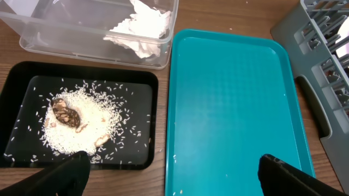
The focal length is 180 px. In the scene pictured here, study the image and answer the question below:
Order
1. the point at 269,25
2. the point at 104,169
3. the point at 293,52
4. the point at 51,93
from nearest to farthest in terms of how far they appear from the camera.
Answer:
the point at 104,169 → the point at 51,93 → the point at 293,52 → the point at 269,25

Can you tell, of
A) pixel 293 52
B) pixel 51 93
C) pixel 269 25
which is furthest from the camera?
pixel 269 25

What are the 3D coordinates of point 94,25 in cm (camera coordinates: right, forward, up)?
(-19.1, 41.9, 17.4)

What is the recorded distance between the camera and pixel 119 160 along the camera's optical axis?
0.32m

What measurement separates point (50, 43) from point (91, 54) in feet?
0.26

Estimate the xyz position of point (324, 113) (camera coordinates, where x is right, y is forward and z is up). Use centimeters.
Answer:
(32.8, 38.4, -3.4)

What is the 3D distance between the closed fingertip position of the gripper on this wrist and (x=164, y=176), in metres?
0.25

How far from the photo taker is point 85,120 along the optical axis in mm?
337

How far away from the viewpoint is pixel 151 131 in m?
0.35

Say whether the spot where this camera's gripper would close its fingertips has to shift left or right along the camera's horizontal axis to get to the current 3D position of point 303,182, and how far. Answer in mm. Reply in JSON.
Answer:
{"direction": "right", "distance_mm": 48}

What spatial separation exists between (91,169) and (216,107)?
0.896 ft

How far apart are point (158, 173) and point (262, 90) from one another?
12.00 inches

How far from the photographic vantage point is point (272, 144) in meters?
0.38

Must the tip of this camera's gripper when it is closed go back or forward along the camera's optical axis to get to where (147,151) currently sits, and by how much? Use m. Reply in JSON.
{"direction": "forward", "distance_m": 0.242}

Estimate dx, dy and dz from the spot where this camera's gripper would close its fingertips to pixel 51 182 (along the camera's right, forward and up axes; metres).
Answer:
(-0.046, -0.029, 0.002)

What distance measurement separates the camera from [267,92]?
0.42 metres

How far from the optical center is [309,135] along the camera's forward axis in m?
0.40

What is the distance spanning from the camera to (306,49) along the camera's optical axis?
41.1 cm

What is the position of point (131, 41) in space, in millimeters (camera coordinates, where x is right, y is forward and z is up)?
(-83, 339, 111)

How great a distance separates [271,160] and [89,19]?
0.48 metres

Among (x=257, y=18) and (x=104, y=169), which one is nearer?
(x=104, y=169)

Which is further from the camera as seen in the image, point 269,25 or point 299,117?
point 269,25

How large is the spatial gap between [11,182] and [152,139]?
0.24 m

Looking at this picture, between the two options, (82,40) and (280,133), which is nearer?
(82,40)

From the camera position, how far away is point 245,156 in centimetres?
36.1

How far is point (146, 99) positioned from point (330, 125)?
0.40 meters

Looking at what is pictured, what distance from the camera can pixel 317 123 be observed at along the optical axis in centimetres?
41.5
